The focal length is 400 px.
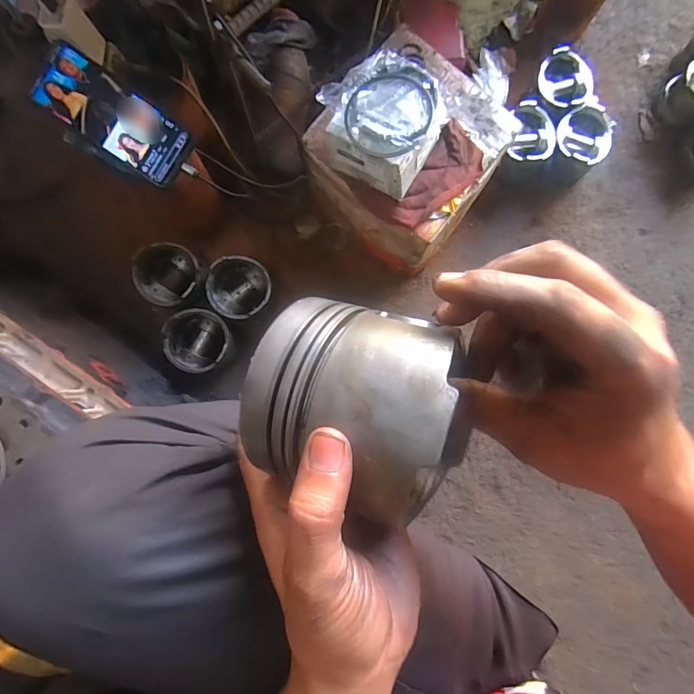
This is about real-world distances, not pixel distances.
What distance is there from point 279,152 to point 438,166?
0.237m

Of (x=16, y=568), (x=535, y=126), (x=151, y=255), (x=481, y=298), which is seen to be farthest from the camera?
(x=535, y=126)

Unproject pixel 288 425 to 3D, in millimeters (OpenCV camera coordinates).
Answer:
(-24, 32, 164)

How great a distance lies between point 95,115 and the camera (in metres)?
0.482

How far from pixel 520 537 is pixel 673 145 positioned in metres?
0.737

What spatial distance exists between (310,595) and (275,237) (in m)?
0.619

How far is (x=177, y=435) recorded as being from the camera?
0.238 m

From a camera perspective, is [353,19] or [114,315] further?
[353,19]

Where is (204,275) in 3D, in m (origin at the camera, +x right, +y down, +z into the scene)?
(-0.211, -0.105, 0.619)

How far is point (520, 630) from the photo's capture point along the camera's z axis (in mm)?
310

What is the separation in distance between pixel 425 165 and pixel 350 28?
39.0 cm

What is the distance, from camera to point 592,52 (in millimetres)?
765

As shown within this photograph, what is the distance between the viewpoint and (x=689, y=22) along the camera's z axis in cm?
76.8

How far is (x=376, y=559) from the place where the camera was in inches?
7.84

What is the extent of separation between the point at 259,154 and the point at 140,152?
0.500 feet

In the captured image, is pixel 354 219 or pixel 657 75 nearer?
pixel 354 219

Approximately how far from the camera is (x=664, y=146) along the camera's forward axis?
716mm

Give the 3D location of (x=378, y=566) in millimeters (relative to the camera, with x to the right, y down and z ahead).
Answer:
(16, 110, 196)

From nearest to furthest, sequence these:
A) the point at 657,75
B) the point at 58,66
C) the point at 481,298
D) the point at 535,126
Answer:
1. the point at 481,298
2. the point at 58,66
3. the point at 535,126
4. the point at 657,75

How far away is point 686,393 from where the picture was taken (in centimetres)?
73.5

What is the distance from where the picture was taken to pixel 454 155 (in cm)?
53.6

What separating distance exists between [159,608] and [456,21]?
87.4 centimetres

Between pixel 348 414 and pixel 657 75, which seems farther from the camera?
pixel 657 75
